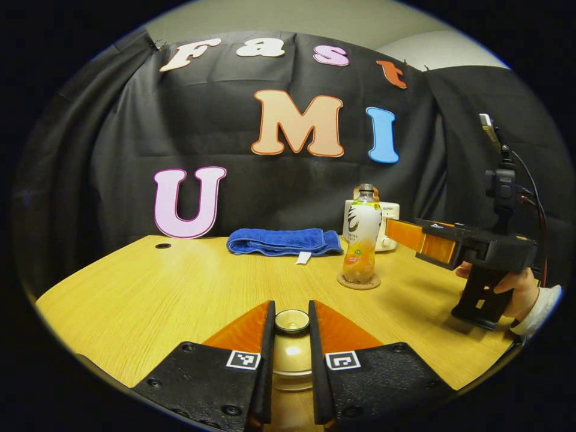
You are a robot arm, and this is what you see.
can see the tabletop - True
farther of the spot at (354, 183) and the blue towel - The spot at (354, 183)
